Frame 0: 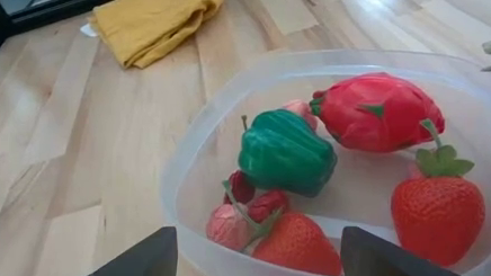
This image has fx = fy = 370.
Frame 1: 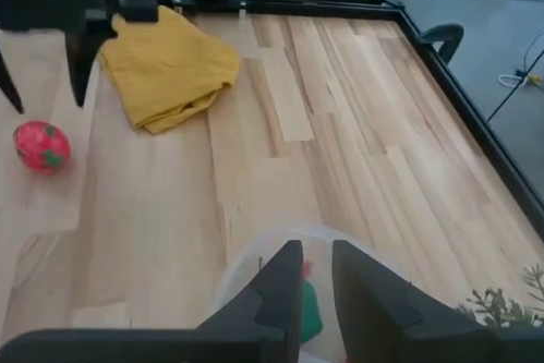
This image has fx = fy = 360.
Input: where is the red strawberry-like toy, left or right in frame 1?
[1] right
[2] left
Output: 2
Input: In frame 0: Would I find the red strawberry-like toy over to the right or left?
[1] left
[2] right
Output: 2
